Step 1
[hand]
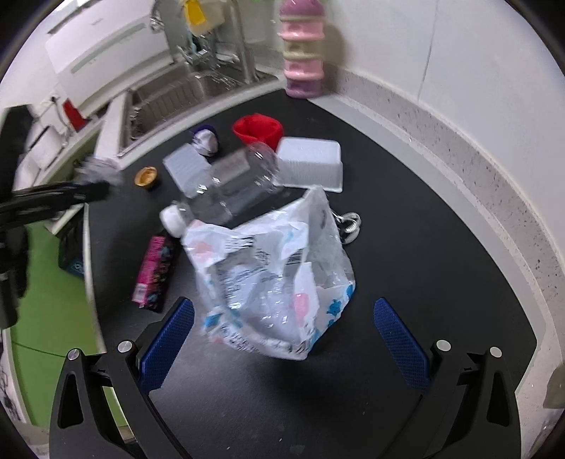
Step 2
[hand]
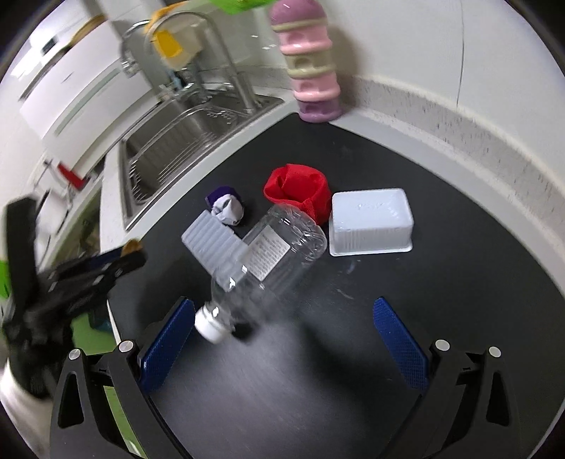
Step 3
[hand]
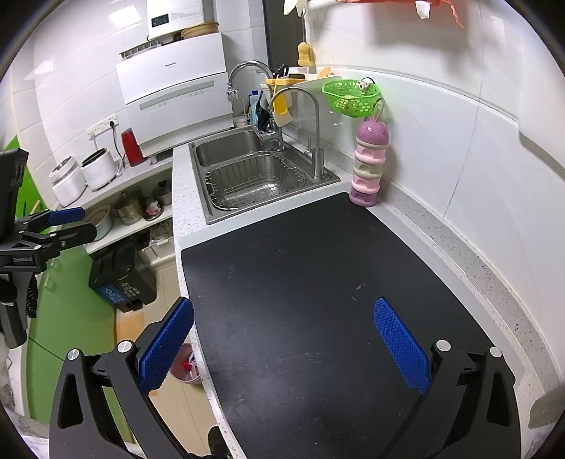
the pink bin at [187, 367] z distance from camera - 936 millimeters
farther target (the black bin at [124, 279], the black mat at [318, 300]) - The black bin
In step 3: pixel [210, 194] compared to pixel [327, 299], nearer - Pixel [327, 299]
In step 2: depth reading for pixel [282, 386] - 155 millimeters
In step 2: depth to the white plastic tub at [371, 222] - 165 millimeters
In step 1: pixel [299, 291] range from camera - 140 millimeters
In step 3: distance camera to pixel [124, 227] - 1226 millimeters
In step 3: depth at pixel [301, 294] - 367 millimeters
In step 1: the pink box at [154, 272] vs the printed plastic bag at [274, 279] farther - The pink box
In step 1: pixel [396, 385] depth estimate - 139 millimeters
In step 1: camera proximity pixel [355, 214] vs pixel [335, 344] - Pixel [335, 344]
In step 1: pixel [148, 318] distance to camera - 183 millimeters
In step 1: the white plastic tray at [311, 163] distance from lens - 211 millimeters
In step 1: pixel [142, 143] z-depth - 340 millimeters
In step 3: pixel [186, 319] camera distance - 98 millimeters
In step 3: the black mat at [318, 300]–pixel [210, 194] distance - 470 millimeters
